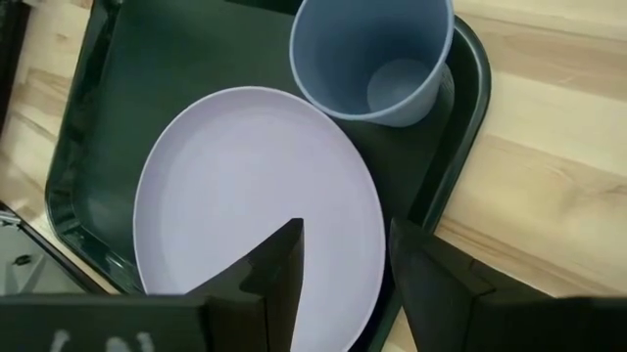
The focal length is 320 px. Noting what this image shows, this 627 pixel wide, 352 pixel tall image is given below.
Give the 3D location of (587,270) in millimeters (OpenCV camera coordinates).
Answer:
(178, 60, 206)

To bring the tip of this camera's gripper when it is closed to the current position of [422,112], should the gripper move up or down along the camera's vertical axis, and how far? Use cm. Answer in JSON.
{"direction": "up", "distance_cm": 6.3}

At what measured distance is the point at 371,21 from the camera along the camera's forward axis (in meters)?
0.205

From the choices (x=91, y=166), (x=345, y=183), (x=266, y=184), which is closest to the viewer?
(x=345, y=183)

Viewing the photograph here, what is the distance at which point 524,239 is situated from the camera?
0.220 m

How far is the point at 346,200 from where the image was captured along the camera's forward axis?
0.849ft

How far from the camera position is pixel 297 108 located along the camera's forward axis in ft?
0.849

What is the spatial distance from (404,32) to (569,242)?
17.9 centimetres

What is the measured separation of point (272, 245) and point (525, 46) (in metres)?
0.239

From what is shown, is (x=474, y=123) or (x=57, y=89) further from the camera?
(x=57, y=89)

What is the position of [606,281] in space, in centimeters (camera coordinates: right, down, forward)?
(18.6, 6.6, 20.2)

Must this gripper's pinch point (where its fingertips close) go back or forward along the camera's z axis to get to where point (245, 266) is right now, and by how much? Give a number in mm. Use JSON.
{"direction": "back", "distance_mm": 39}

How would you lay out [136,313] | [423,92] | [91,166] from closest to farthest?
1. [136,313]
2. [423,92]
3. [91,166]

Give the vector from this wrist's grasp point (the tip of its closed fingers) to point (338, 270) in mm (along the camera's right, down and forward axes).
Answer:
(8, 57, 152)

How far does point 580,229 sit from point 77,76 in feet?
1.774

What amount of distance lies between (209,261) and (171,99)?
0.184 metres

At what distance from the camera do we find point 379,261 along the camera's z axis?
230 millimetres

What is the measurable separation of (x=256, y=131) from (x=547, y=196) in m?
0.236

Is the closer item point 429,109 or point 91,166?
point 429,109

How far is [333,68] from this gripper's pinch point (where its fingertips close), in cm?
13.7

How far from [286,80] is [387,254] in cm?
17.8

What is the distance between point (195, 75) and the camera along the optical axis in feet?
1.114

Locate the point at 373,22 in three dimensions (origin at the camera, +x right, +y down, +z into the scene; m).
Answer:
(0.038, -0.102, 0.207)

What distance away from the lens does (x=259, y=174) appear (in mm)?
300

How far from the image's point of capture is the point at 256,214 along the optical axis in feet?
0.988

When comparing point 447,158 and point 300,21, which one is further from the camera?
point 447,158

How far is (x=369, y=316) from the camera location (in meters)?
0.230
